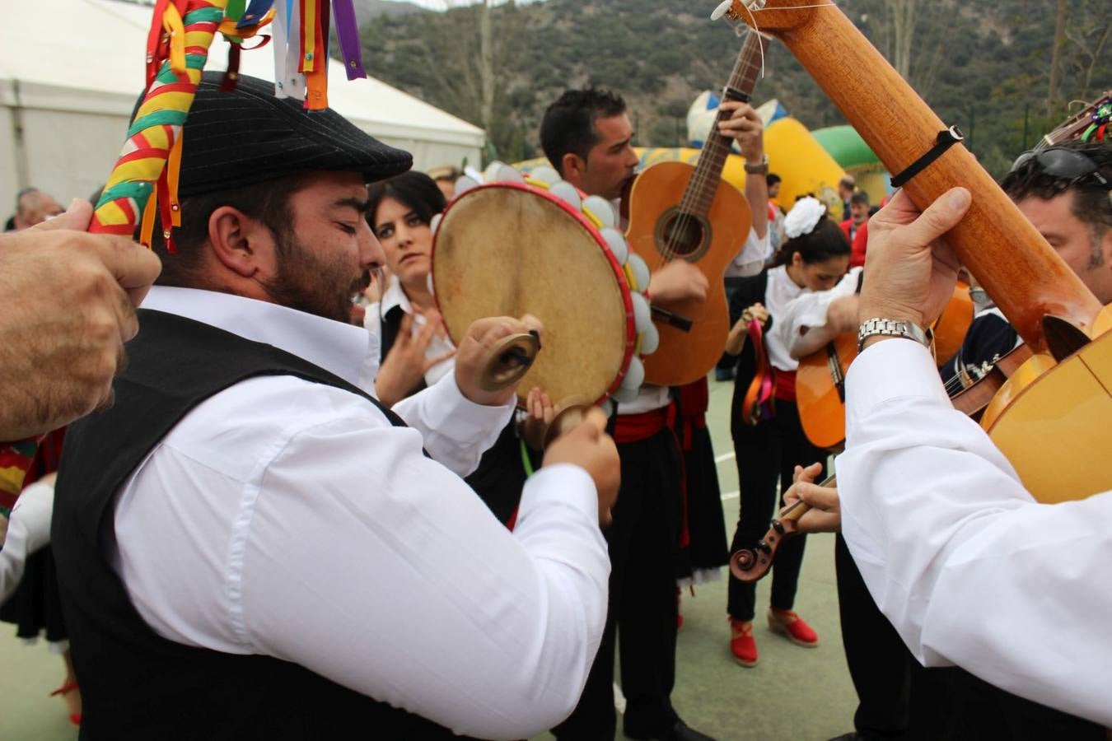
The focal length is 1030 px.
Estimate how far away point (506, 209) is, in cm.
195.4
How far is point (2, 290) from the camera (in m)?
0.968
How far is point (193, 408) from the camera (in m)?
1.158
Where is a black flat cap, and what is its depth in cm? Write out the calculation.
Position in the image: (272, 139)
Edges: (184, 132), (412, 156)
Size in the image = √((412 − 184)² + (156 − 132)²) = 229 px
Physical size ≈ 28.6 cm
Distance from the camera = focal length × physical size / size in the image = 1030 × 28.6 / 229 = 128.6 cm
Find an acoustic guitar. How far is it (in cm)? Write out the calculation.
Position in the image: (693, 235)
Edges: (673, 382), (749, 35)
Size in the image = √((749 − 673)² + (382 − 35)²) = 355 px
Physical size ≈ 77.9 cm
Distance from the camera = focal length × physical size / size in the image = 1030 × 77.9 / 355 = 226.0 cm
